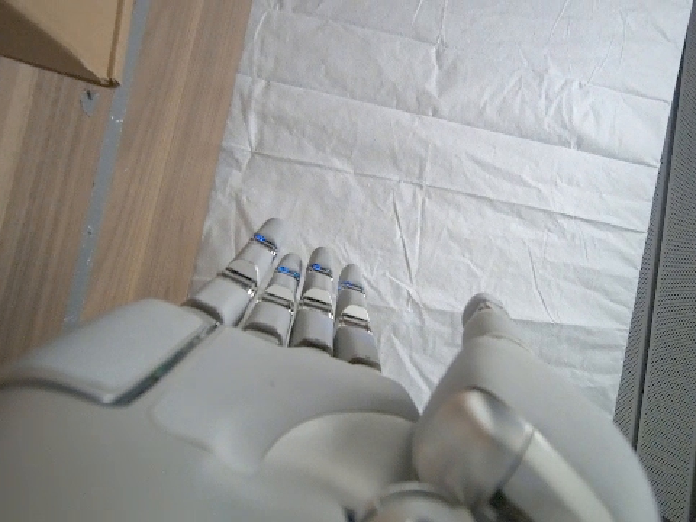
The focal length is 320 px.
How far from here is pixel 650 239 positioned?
4.210 ft

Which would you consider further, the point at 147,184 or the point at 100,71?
the point at 147,184

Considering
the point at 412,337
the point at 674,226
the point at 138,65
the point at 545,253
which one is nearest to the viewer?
the point at 138,65

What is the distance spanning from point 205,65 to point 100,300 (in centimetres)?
28.2

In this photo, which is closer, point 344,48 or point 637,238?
point 344,48

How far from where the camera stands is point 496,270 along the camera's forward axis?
0.576 metres

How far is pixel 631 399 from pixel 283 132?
160.1 cm

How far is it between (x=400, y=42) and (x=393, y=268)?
1.195ft

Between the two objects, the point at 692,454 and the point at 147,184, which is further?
the point at 692,454

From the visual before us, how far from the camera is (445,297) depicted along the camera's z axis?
22.00 inches

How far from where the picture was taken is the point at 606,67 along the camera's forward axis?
0.609m

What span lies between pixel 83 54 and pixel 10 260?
13.2 centimetres

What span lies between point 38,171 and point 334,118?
42.1cm

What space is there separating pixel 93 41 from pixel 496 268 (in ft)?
1.925

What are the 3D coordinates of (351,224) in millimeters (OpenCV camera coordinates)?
(8, -57, 545)

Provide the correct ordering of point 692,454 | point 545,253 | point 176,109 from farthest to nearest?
point 692,454 > point 545,253 > point 176,109

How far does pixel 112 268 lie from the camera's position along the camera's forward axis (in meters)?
0.296

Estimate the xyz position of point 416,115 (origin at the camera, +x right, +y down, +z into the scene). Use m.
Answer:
(0.123, -0.236, 0.565)

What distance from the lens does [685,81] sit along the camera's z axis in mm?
1261

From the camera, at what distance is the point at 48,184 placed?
0.688 ft

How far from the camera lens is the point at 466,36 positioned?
0.576m

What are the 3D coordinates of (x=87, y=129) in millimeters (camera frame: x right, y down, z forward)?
(-179, -84, 234)

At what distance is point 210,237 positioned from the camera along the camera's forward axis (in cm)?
51.4
